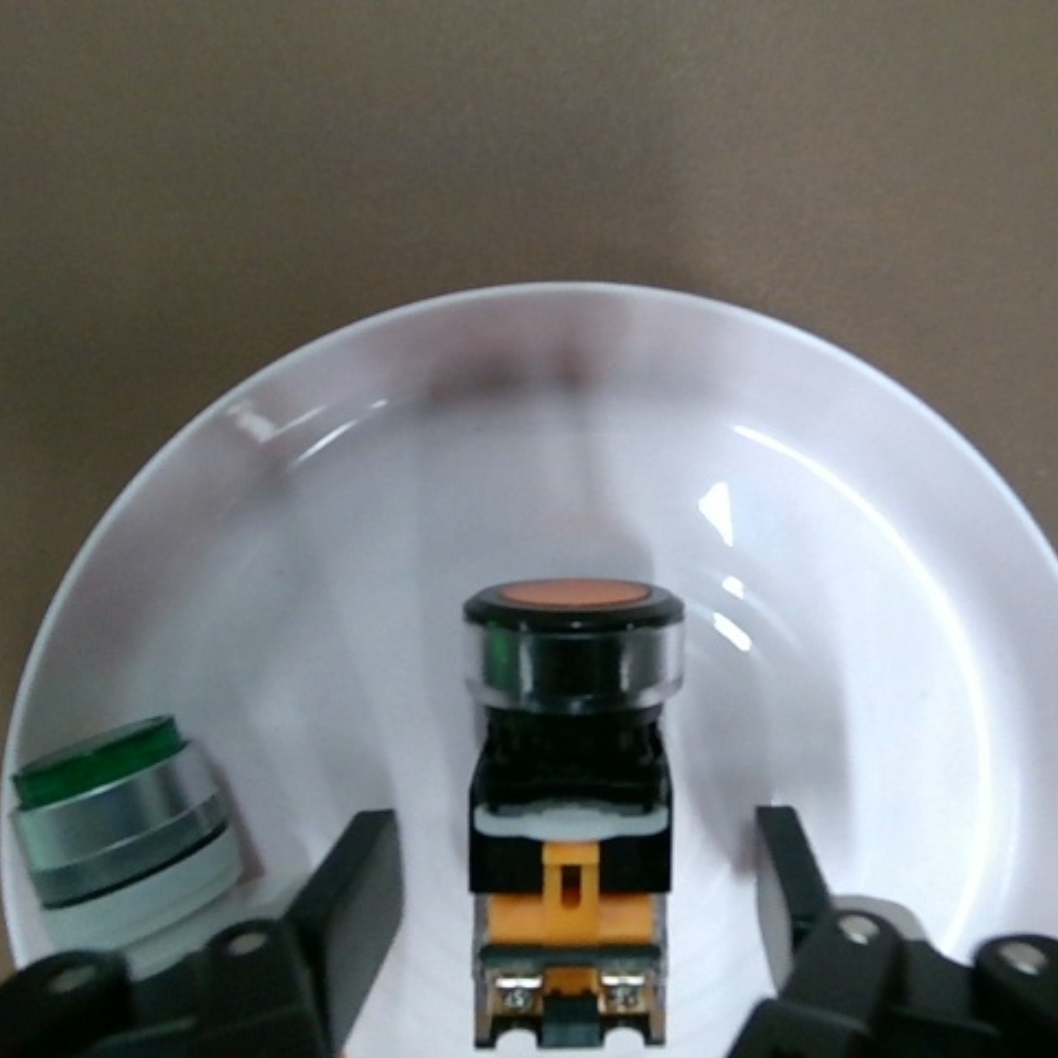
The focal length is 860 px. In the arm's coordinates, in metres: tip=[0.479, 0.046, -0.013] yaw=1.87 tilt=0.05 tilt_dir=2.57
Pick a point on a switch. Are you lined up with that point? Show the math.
Switch: pixel (571, 821)
Where the gripper would land: (575, 843)
Error right in the picture ≈ 0.000 m
Error up in the picture ≈ 0.022 m
Picture right, in the arm's axes = (cos(yaw), sin(yaw)) = (cos(1.87), sin(1.87)) = (-0.295, 0.956)
Picture up, in the arm's axes = (-sin(yaw), cos(yaw)) = (-0.956, -0.295)
Move = error right * picture right + error up * picture up = 0.000 * (-0.295, 0.956) + 0.022 * (-0.956, -0.295) = (-0.021, -0.006) m
New position = tip + move = (0.479, 0.046) + (-0.021, -0.006) = (0.458, 0.040) m
Length of the move = sqrt((-0.021)^2 + (-0.006)^2) = 0.022 m
Lined up (within 0.02 m)? 0.022 >= 0.02, so no
